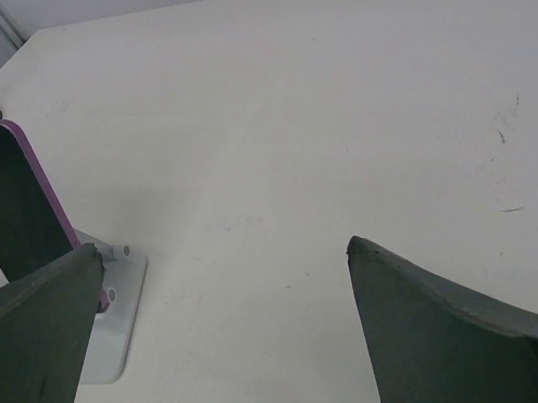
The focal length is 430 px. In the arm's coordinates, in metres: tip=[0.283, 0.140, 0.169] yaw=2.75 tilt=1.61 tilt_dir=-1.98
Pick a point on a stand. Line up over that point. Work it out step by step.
Stand: pixel (114, 314)
Where the gripper would land: (318, 388)
Offset right in the image ≈ -0.156 m
Offset up in the image ≈ 0.075 m
Image right, in the arm's axes = (cos(yaw), sin(yaw)) = (cos(2.75), sin(2.75)) = (-0.924, 0.382)
Image up, in the arm's axes = (-sin(yaw), cos(yaw)) = (-0.382, -0.924)
Move = offset right × image right + offset up × image up = -0.156 × (-0.924, 0.382) + 0.075 × (-0.382, -0.924) = (0.115, -0.129) m
Target = tip + move = (0.283, 0.140) + (0.115, -0.129) = (0.398, 0.011) m
Length of the move = √(0.115² + (-0.129)²) = 0.173 m
Already lined up (within 0.02 m)? 0.173 ≥ 0.02, so no
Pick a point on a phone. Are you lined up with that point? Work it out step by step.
Phone: pixel (0, 200)
Where the gripper would land: (318, 388)
Offset right in the image ≈ -0.166 m
Offset up in the image ≈ 0.096 m
Image right, in the arm's axes = (cos(yaw), sin(yaw)) = (cos(2.75), sin(2.75)) = (-0.924, 0.382)
Image up, in the arm's axes = (-sin(yaw), cos(yaw)) = (-0.382, -0.924)
Move = offset right × image right + offset up × image up = -0.166 × (-0.924, 0.382) + 0.096 × (-0.382, -0.924) = (0.117, -0.152) m
Target = tip + move = (0.283, 0.140) + (0.117, -0.152) = (0.400, -0.012) m
Length of the move = √(0.117² + (-0.152)²) = 0.192 m
Lined up (within 0.02 m)? 0.192 ≥ 0.02, so no
